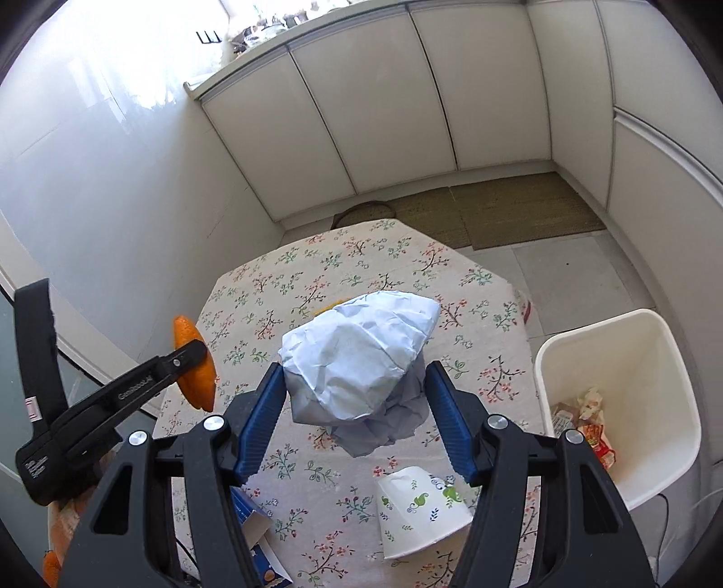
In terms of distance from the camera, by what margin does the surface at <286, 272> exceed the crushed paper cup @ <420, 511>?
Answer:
342 mm
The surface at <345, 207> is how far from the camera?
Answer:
1128 mm
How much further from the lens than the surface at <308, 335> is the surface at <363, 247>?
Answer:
371 mm
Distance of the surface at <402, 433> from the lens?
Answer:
120 mm
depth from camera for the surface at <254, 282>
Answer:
547 mm
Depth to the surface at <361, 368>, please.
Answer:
99 mm
